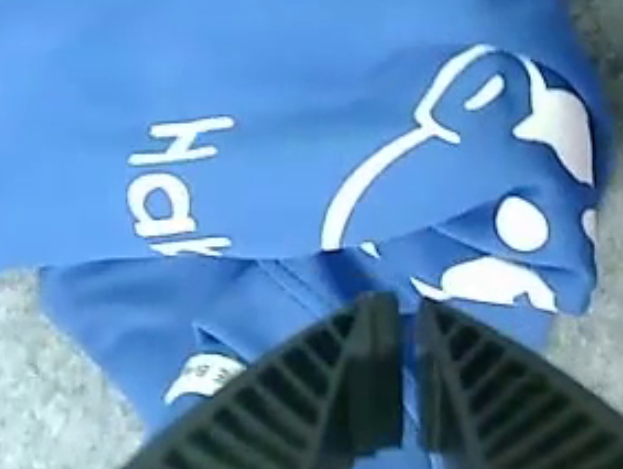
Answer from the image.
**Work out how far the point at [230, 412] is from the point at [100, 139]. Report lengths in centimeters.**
Close to 13.5 cm.

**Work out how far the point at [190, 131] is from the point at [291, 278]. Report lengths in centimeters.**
Close to 4.1 cm.

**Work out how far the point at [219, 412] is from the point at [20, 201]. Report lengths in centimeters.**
Close to 14.4 cm.

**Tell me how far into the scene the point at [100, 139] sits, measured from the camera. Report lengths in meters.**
Somewhere near 0.231 m.

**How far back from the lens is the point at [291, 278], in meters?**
The point at [291, 278] sits about 0.235 m away.

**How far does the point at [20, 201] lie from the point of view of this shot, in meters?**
I'd estimate 0.238 m.

